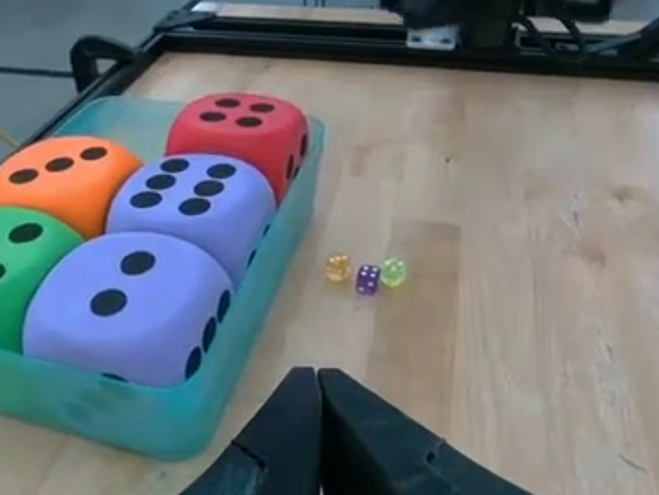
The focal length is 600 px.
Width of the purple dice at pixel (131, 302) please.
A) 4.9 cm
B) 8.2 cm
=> B) 8.2 cm
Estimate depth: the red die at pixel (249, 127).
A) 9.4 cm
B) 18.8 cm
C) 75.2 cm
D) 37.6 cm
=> D) 37.6 cm
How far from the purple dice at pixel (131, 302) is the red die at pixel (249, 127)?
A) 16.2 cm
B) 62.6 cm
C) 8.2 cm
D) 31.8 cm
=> A) 16.2 cm
